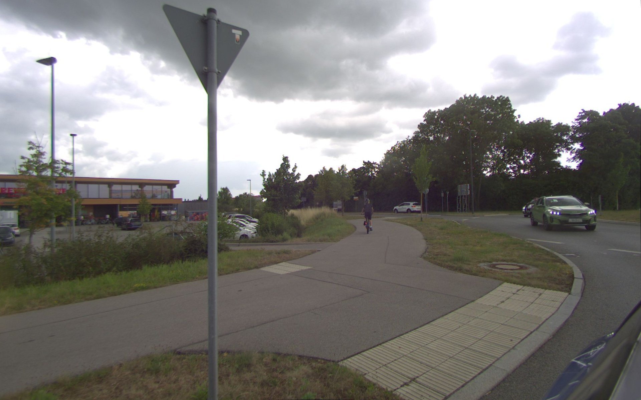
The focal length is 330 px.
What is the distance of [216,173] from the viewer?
219 centimetres

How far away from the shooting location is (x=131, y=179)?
63.5 metres

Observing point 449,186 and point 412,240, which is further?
point 449,186

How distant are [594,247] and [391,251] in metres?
5.89

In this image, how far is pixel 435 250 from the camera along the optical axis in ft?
30.5

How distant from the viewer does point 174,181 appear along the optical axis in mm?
68457

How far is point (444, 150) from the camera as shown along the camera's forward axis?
169ft

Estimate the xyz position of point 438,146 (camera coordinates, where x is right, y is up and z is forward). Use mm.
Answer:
(16959, 6722, 46137)

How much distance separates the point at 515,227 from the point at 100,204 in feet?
223

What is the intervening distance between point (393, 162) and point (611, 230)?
52.7m

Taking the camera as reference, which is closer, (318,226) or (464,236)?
(464,236)

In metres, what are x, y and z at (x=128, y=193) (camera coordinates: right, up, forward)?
(-36.93, 0.53, 65.28)

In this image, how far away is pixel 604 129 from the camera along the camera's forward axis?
131 feet

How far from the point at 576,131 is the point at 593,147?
363 centimetres

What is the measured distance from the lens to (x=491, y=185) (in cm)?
4392

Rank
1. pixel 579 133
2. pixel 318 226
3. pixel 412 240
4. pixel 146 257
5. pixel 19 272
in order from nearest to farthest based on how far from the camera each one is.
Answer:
pixel 19 272 → pixel 146 257 → pixel 412 240 → pixel 318 226 → pixel 579 133

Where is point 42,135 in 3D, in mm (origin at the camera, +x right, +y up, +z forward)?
(-8563, 1838, 10388)

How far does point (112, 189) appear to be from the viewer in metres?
63.5

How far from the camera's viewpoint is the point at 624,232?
12.7m

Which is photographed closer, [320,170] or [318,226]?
[318,226]

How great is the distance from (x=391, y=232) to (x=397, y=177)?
45.5 metres

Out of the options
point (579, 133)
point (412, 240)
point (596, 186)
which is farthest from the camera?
point (579, 133)

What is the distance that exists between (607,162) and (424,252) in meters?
45.3
